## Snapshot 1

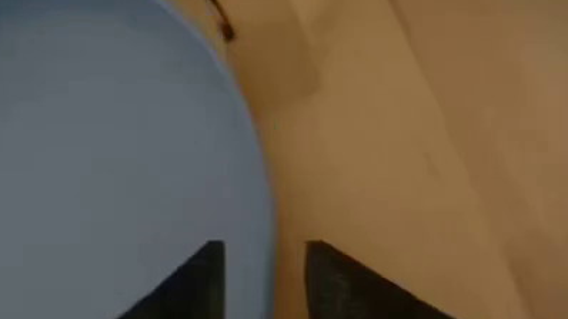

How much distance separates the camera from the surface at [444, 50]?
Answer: About 9.3 inches.
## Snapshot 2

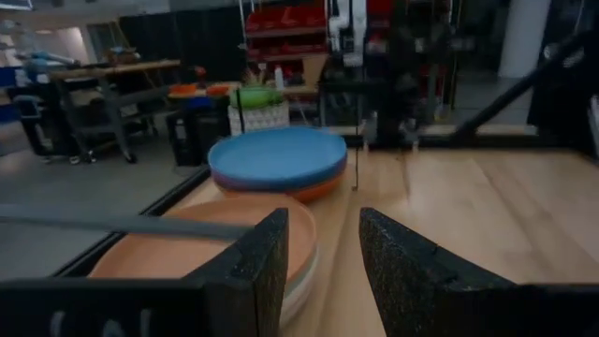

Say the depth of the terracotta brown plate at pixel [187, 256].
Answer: Depth: 11.8 inches.
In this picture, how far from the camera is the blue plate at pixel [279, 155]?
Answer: Close to 18.9 inches.
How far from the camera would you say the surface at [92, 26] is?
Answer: It's 172.5 inches away.
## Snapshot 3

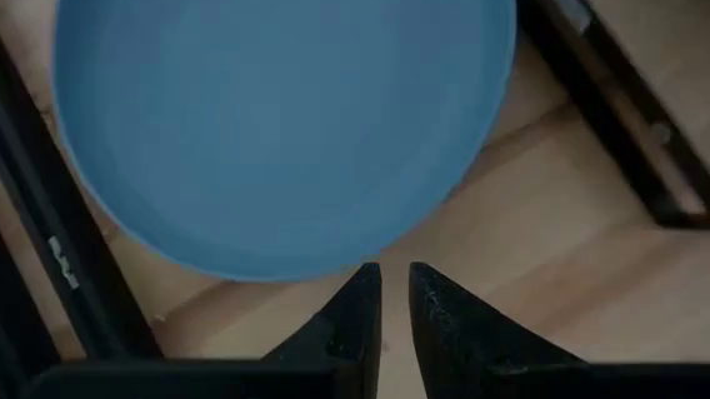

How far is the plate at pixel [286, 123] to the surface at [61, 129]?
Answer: Roughly 3.4 inches.
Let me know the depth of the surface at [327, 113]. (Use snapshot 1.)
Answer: 9.4 inches, roughly.
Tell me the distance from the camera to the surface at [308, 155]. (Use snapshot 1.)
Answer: Approximately 9.2 inches.
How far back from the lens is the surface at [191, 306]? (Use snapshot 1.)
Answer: Depth: 2.8 inches.
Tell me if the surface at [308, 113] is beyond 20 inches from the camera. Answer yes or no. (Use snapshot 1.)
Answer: No
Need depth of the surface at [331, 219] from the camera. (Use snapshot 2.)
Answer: I'd say 13.6 inches.
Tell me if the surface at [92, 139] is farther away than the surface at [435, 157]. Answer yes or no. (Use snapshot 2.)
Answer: Yes
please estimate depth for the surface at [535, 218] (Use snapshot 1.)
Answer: Around 8.4 inches.
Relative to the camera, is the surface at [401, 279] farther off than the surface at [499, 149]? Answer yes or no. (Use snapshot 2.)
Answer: No
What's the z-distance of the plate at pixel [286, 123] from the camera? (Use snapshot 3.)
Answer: Roughly 6.5 inches.
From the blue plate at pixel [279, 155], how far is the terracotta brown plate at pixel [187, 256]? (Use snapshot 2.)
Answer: The distance is about 8.9 inches.
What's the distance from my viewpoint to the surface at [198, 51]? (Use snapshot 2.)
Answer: Looks like 151.1 inches.
